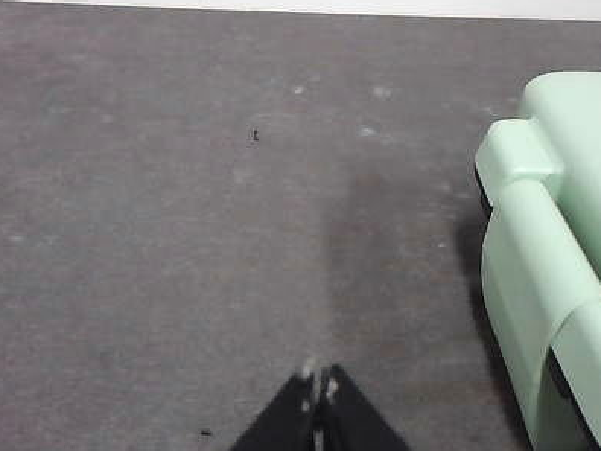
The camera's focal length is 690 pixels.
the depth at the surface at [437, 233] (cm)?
36.7 cm
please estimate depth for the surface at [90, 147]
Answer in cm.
43.4 cm
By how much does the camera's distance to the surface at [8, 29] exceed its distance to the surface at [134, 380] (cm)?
33.5 cm
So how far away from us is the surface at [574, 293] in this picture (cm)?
21.1 cm
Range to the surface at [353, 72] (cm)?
55.6 cm
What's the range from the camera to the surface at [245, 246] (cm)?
35.3 cm
